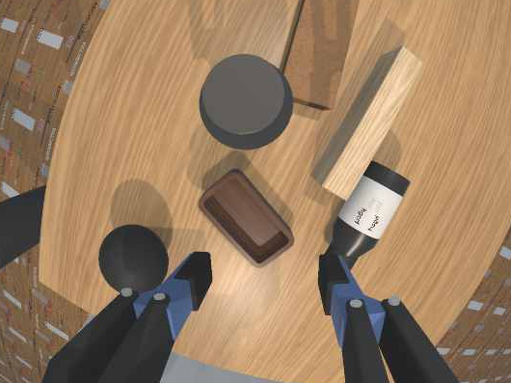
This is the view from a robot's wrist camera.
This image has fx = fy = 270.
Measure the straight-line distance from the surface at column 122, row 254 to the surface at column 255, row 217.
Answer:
12 cm.
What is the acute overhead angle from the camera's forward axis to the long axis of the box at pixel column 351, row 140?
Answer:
33°.
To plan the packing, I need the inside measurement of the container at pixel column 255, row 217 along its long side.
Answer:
8 cm.
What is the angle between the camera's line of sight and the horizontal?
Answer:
76°.
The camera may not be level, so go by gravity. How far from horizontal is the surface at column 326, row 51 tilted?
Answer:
0°.
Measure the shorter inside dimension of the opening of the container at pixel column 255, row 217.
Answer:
4 cm.
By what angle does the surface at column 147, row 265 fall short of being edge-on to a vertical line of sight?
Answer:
42°.
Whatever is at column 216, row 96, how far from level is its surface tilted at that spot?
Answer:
0°.
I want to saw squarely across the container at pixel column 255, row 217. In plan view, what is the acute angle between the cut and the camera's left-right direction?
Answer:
37°.
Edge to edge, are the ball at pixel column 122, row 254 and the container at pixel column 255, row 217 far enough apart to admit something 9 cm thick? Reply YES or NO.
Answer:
NO.
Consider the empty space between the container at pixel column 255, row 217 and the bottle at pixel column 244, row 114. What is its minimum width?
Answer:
3 cm.
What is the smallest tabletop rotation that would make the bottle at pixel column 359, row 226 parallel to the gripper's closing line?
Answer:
63°.
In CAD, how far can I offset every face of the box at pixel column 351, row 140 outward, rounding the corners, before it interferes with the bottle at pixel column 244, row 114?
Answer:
5 cm.
